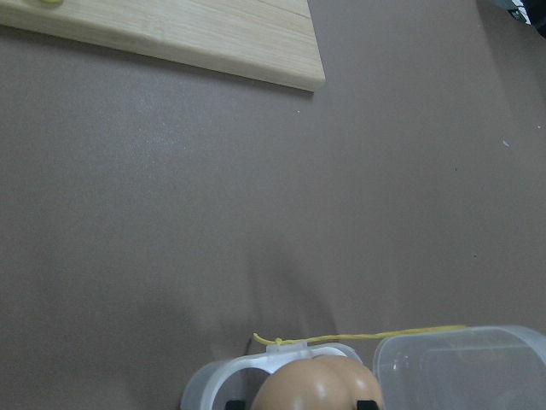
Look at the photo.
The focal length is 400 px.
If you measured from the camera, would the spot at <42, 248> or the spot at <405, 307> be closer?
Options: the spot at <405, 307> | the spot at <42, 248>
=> the spot at <42, 248>
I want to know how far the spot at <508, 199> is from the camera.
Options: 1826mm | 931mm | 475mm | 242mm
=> 475mm
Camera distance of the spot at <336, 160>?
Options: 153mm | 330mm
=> 330mm
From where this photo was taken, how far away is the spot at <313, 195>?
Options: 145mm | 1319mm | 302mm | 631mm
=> 302mm
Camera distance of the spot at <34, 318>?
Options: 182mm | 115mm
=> 182mm
